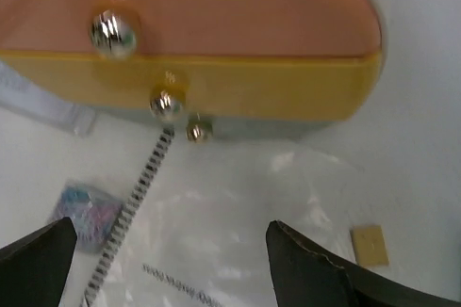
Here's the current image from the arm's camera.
width check, the small beige block vs 5 centimeters: is it wider
(Y/N) -> N
Let me know the depth of the small beige block. -> 30 centimeters
